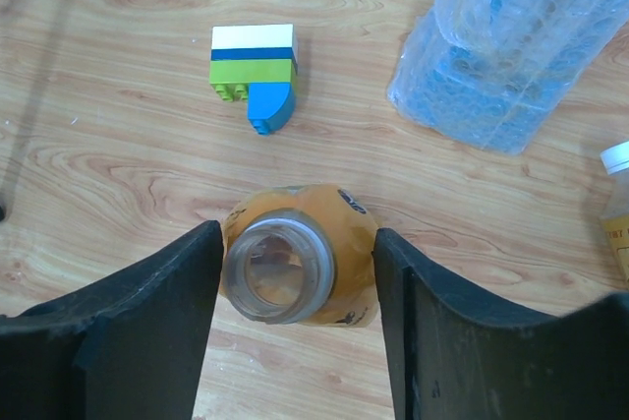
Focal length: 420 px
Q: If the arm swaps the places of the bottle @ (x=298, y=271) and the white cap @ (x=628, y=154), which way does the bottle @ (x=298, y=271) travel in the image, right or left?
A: right
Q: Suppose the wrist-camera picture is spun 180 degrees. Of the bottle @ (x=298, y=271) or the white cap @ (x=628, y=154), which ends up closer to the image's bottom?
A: the white cap
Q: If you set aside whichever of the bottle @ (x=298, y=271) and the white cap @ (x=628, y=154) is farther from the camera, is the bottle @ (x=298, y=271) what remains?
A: yes
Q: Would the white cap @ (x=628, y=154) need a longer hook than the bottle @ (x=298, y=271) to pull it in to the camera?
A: yes
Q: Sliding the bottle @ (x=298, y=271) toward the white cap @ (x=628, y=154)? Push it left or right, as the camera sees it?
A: right
